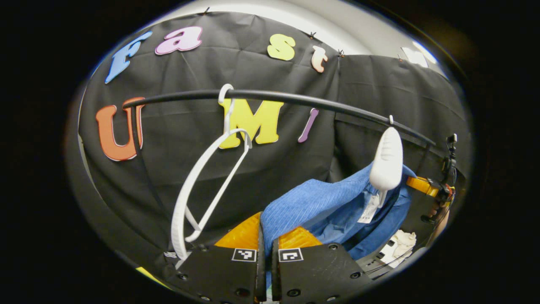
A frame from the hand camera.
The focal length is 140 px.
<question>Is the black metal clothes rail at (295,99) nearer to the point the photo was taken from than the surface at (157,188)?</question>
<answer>Yep.</answer>
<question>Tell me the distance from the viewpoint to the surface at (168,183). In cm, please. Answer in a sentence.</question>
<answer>The depth is 46.7 cm.</answer>
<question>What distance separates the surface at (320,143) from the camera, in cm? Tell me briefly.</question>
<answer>Roughly 89.4 cm.</answer>
